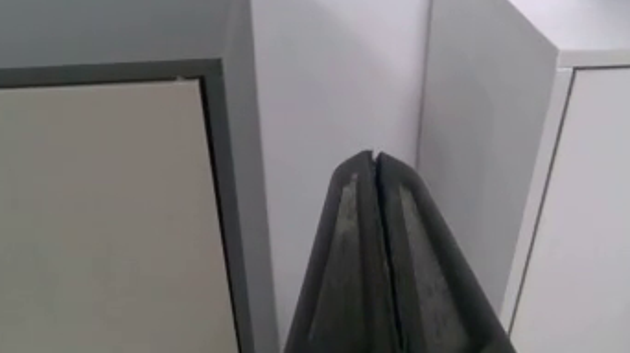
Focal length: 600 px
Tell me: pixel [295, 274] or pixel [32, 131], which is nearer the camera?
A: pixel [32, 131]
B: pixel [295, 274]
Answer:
A
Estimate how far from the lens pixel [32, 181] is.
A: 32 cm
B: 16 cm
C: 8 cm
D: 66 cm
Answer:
A
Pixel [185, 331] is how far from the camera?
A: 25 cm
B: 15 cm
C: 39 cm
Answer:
C
